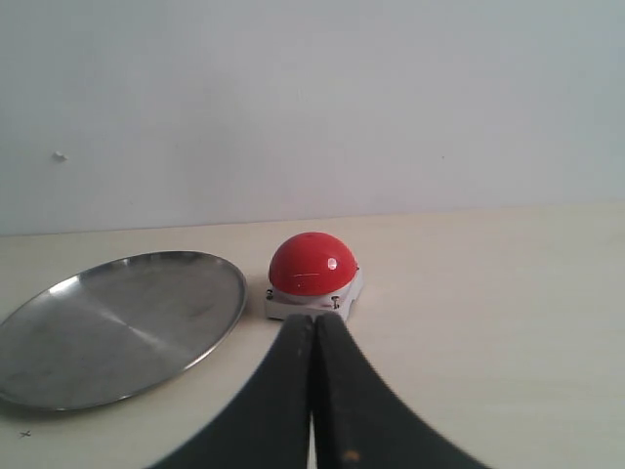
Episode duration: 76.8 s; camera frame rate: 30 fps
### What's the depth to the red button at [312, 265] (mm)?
465mm

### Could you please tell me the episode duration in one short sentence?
The episode duration is 76.8 s.

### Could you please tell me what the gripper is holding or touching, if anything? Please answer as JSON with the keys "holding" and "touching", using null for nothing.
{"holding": null, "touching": null}

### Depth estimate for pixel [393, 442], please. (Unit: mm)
67mm

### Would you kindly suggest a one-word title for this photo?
Tabletop

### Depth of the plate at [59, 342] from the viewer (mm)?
491mm

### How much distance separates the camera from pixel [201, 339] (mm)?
471mm

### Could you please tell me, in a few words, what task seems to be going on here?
Possibly reaching to press a button

